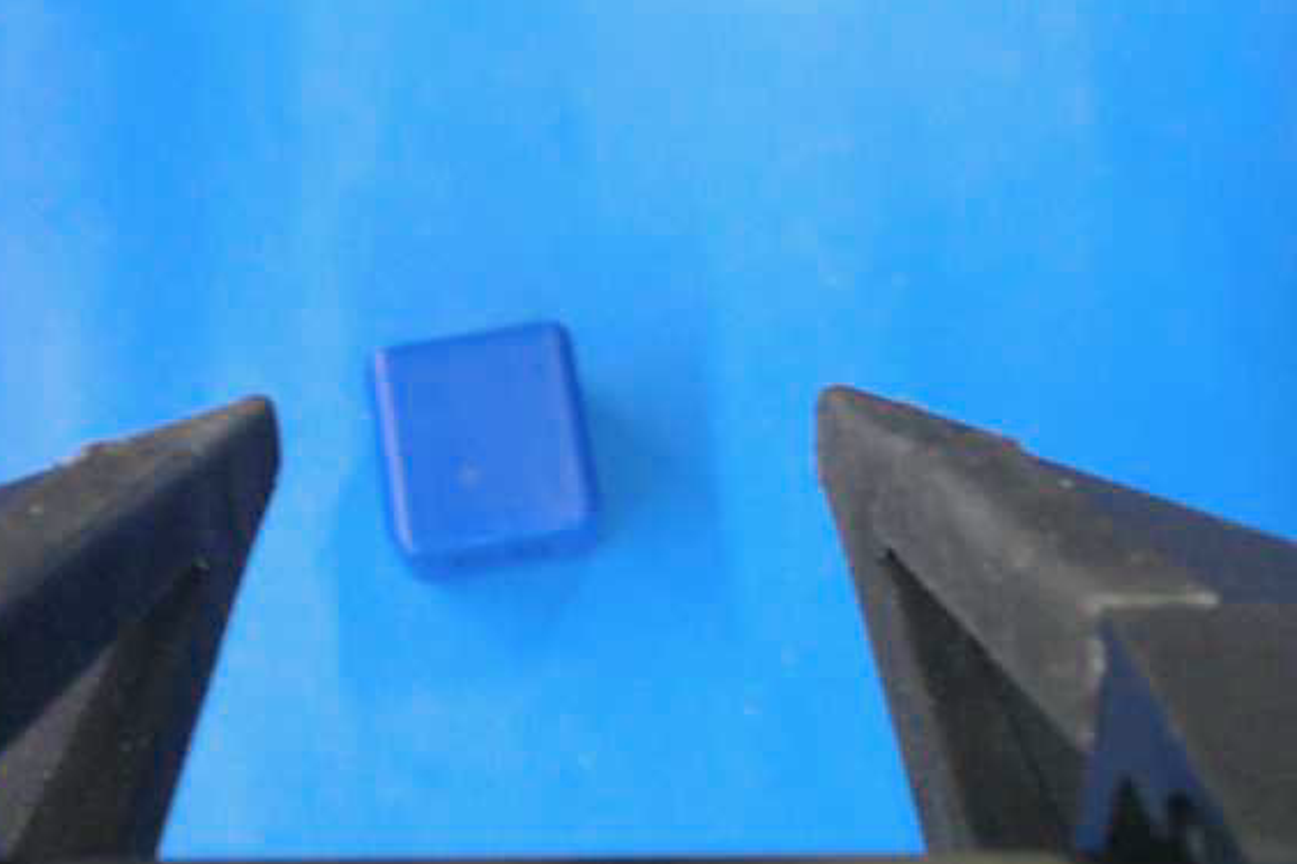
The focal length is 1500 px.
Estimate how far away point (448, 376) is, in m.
0.284
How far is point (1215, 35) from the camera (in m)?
0.343
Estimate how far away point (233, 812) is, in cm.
29.7
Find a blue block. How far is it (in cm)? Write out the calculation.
Pixel: (491, 478)
Edges: (465, 338), (502, 556)
Size in the image = sqrt((502 - 465)**2 + (556 - 338)**2) = 221 px
Actual size ~ 4.2 cm
Depth = focal length * actual size / size in the image = 1500 * 4.2 / 221 = 28.5 cm
